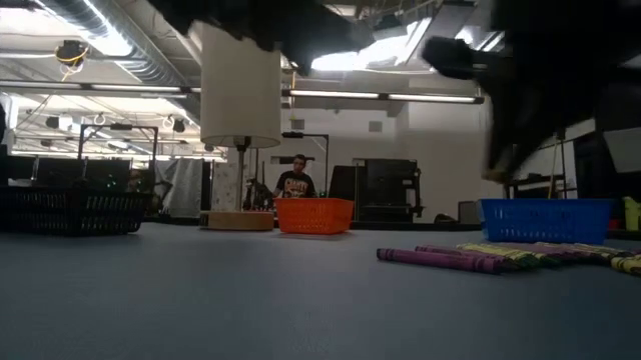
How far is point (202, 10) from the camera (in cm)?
34.0
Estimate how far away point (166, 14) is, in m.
0.351
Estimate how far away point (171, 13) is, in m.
0.355
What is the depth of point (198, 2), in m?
0.337
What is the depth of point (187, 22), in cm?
37.6
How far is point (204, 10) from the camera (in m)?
0.339
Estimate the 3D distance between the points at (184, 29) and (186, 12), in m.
0.022
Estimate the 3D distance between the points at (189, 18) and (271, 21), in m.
0.147
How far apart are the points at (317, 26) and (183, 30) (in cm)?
18.3
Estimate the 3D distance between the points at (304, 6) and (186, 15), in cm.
16.1
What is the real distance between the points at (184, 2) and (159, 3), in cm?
5.5
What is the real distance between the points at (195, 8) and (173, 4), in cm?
3.0
